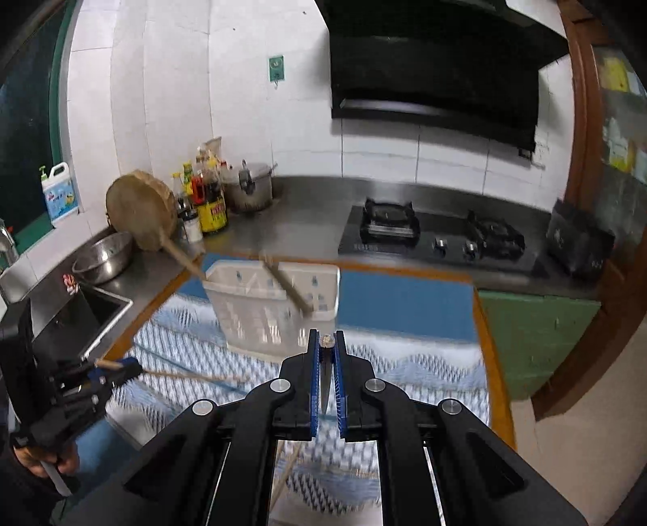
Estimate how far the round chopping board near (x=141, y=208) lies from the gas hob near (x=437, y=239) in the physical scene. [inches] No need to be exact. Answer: 39
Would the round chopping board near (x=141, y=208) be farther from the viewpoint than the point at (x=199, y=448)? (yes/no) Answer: yes
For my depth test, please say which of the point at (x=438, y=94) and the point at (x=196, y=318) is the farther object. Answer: point at (x=438, y=94)
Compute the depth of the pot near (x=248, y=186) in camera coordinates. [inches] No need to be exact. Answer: 33
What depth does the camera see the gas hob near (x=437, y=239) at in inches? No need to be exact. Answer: 28
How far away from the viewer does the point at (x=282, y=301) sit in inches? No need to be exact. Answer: 12
